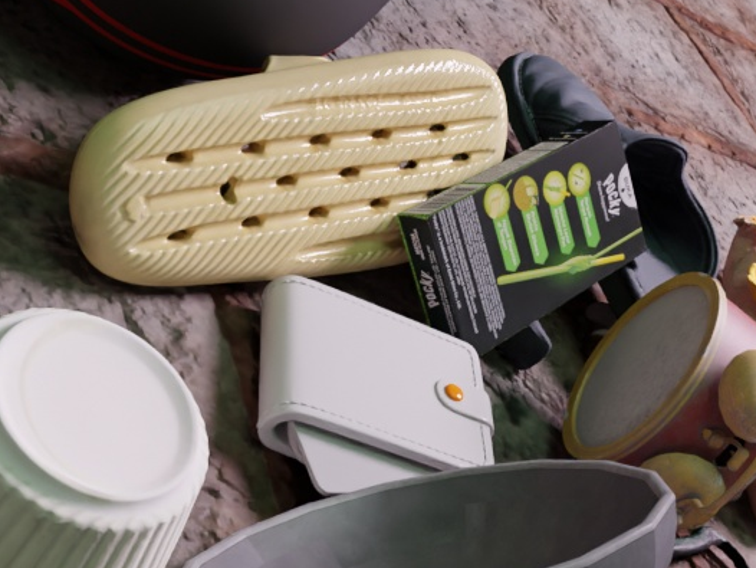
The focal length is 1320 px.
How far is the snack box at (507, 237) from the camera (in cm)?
71.2
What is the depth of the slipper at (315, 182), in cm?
65.3
